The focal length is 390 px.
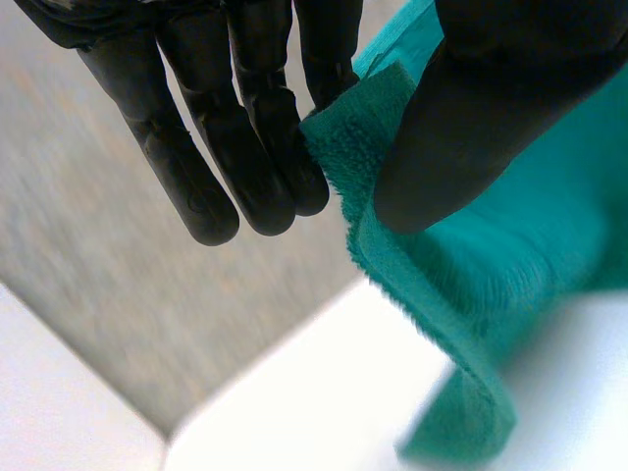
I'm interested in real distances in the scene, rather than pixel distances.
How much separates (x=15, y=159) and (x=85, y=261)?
18.1 centimetres

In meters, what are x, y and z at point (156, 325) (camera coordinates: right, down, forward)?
(-0.273, 0.149, 0.661)

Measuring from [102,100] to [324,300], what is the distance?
49.8cm

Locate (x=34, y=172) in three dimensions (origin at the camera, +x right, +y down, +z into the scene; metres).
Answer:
(-0.427, -0.102, 0.582)

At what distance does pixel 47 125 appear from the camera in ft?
1.891

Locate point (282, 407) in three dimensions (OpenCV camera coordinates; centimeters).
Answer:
(-4.7, 24.1, 54.7)

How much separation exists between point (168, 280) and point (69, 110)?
0.303 meters

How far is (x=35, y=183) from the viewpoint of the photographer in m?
0.585

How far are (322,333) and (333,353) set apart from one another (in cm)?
7.6

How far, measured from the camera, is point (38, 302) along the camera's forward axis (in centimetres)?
61.2

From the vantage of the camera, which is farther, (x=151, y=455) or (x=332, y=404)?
(x=151, y=455)

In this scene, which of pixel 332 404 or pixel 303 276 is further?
pixel 303 276

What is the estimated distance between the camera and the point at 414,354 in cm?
48.3

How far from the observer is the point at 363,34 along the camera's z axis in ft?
2.207

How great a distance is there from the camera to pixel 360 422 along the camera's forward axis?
1.414ft

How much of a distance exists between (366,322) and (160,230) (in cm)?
37.0

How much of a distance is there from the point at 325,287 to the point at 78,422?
43.0cm

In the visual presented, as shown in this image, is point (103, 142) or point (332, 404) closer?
point (332, 404)

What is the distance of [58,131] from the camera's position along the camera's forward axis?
0.581 metres

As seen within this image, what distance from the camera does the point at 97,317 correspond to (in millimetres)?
636

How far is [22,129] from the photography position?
57.0 centimetres
